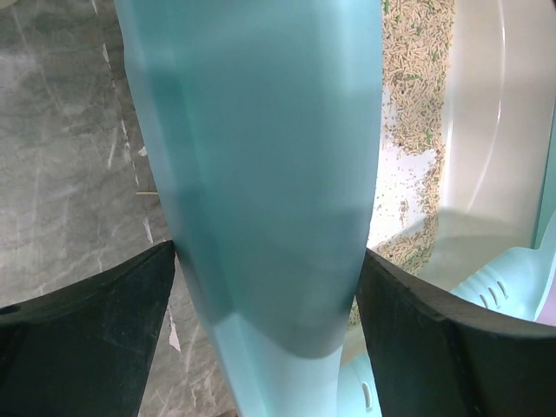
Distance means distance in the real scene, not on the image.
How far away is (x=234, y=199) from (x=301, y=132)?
0.126 ft

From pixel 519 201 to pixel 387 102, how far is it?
0.544 ft

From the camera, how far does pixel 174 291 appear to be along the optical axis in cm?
24.3

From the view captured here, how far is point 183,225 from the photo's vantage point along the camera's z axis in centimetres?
13.5

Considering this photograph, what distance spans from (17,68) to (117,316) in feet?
0.490

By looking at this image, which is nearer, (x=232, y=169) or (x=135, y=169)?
(x=232, y=169)

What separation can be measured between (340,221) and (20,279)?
0.189 meters

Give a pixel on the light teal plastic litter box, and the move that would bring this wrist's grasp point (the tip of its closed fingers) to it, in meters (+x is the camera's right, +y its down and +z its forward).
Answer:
[269, 174], offset (0.004, -0.029, -0.044)

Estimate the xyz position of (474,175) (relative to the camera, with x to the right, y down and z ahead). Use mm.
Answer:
(210, -38, 358)

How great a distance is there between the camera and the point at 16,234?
0.185 m

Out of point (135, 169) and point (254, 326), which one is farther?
point (135, 169)

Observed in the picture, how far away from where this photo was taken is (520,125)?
314 millimetres

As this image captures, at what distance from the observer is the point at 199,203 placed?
0.424 feet

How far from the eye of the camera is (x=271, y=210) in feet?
0.367

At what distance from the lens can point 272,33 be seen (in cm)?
8.5

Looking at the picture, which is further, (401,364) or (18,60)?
(18,60)

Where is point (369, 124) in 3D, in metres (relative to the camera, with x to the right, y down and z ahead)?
(0.025, -0.023, 0.092)

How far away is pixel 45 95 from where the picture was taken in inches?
6.94
